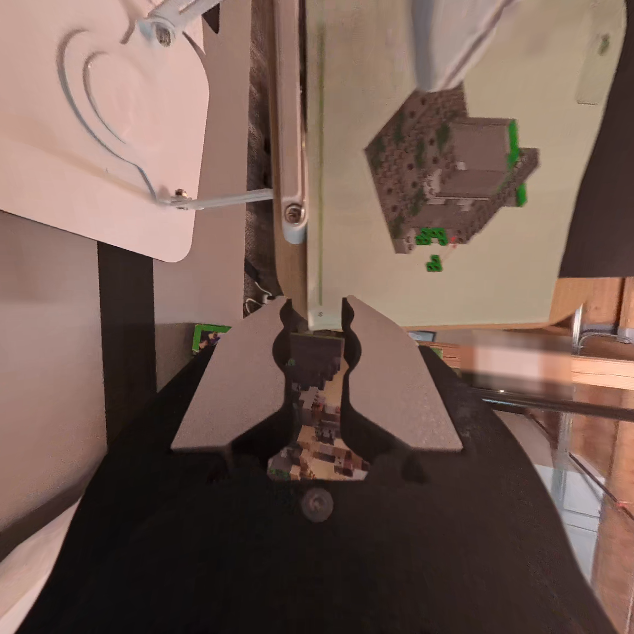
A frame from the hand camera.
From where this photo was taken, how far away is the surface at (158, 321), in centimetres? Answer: 27
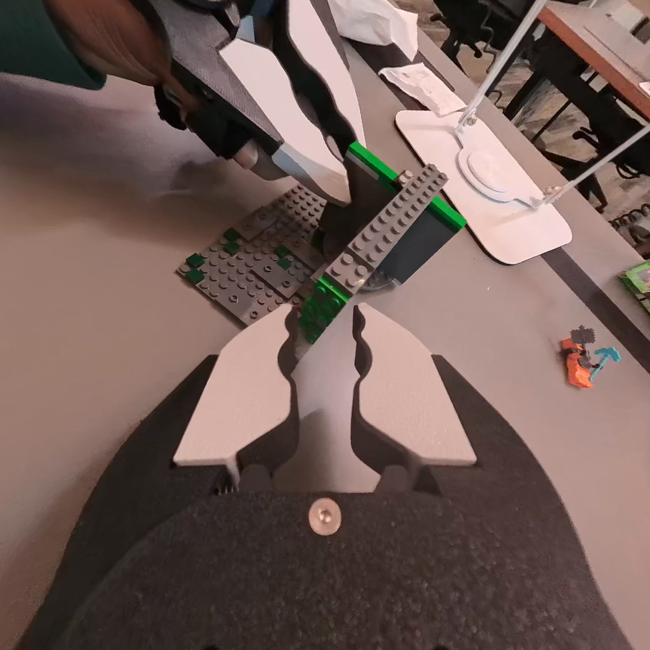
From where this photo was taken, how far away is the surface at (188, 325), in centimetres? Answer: 16
